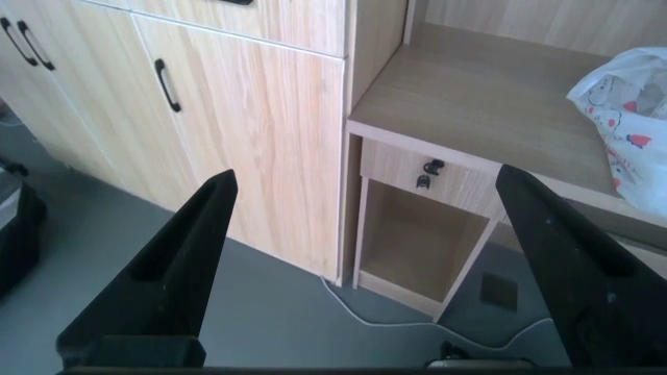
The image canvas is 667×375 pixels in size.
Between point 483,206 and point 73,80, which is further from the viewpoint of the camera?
point 73,80

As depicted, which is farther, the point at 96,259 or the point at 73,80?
the point at 96,259

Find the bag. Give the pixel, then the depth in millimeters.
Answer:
(631, 115), 471 millimeters

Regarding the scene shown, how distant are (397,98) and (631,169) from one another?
1.207ft

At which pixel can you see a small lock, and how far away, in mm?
[427,171], 594 mm

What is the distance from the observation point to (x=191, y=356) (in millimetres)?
69

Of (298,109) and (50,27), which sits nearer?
(298,109)

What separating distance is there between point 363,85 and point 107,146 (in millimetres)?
862

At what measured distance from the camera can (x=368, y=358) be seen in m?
0.983

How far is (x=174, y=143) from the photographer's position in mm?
856

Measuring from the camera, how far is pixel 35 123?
1.128m

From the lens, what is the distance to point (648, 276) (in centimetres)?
7.8

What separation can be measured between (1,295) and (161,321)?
148.1 centimetres

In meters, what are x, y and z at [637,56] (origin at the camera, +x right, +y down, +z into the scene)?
(0.513, -0.238, 0.577)

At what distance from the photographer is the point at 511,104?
62.8 cm

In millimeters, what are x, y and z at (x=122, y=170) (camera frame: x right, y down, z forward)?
(-706, -86, 1117)

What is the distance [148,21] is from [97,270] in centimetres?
93.7

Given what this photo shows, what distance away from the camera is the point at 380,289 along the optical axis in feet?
3.491

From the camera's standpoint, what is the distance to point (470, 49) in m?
0.754
